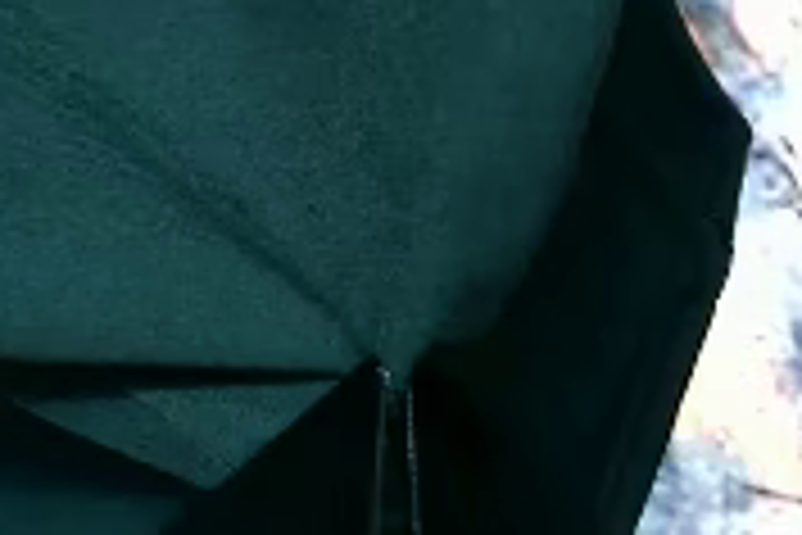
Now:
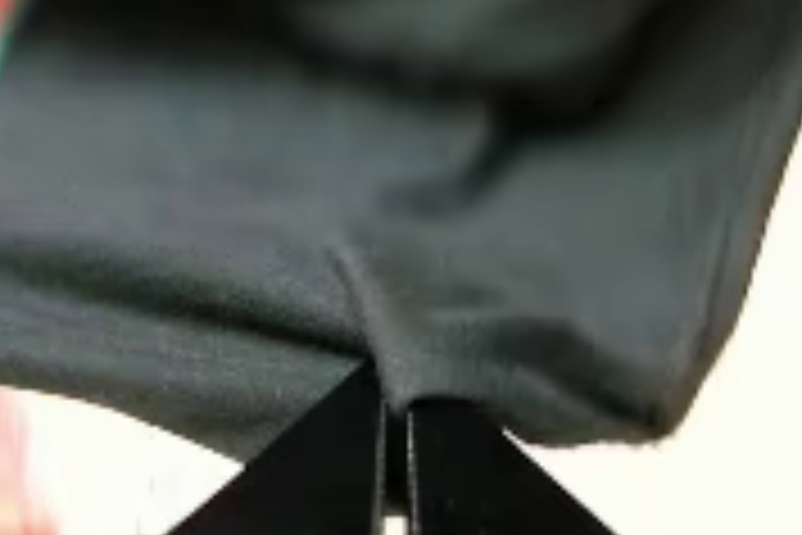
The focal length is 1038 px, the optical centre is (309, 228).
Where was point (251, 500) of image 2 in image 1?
on the gripper
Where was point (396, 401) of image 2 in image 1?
on the gripper
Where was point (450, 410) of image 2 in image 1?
on the gripper
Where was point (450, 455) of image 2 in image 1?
on the gripper
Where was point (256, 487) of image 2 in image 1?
on the gripper
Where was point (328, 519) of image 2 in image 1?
on the gripper
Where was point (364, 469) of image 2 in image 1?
on the gripper
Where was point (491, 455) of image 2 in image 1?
on the gripper
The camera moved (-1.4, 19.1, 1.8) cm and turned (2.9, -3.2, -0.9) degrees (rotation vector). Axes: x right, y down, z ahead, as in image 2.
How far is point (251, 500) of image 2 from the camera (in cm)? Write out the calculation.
Same point in image 1: it moves with the camera, so can't triangulate
Depth ≈ 11.4 cm
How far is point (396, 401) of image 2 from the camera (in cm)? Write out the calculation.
Same point in image 1: it moves with the camera, so can't triangulate
Depth ≈ 14.6 cm
